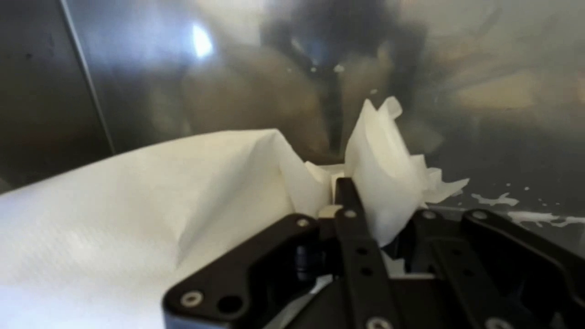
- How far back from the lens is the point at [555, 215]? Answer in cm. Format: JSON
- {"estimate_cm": 21.0}
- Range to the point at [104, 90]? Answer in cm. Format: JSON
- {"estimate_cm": 17.0}
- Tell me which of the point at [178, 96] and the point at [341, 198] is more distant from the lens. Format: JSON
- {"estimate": "point at [178, 96]"}
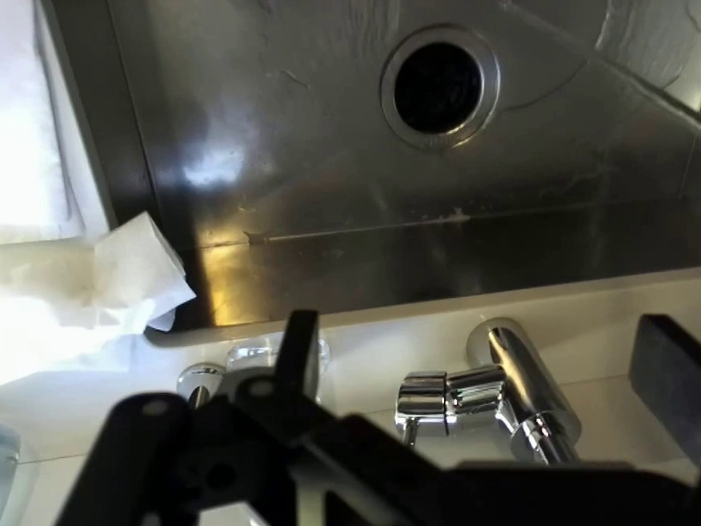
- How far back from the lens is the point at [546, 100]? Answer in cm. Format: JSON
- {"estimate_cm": 58.4}
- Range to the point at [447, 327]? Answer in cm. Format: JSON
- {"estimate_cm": 48.9}
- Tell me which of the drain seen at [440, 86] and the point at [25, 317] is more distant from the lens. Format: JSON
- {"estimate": "drain seen at [440, 86]"}
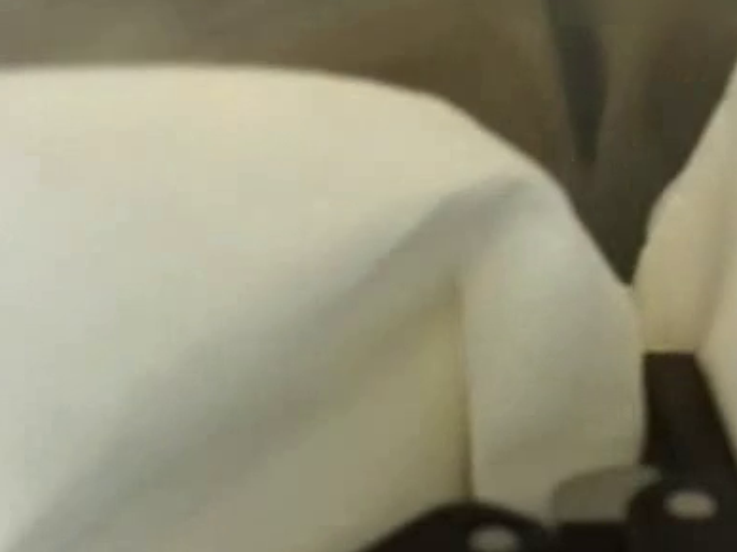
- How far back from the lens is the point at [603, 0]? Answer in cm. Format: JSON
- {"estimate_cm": 17.1}
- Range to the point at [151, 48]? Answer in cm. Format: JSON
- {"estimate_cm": 17.4}
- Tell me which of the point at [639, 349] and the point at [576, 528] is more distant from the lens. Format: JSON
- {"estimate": "point at [639, 349]"}
